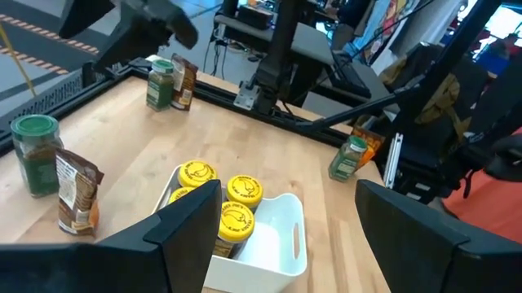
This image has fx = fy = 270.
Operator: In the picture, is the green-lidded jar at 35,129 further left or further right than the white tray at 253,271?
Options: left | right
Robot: left
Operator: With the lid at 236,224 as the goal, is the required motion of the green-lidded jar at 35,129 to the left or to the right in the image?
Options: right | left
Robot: right
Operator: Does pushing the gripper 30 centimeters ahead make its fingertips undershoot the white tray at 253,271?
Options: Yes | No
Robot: No
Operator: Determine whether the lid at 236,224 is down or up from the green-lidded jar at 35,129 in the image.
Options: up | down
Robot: down
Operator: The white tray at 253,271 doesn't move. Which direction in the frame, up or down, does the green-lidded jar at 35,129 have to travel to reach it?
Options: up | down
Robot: down
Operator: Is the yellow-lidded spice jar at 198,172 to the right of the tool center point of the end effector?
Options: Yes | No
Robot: No
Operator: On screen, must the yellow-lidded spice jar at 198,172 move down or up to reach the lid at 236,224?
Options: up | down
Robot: down
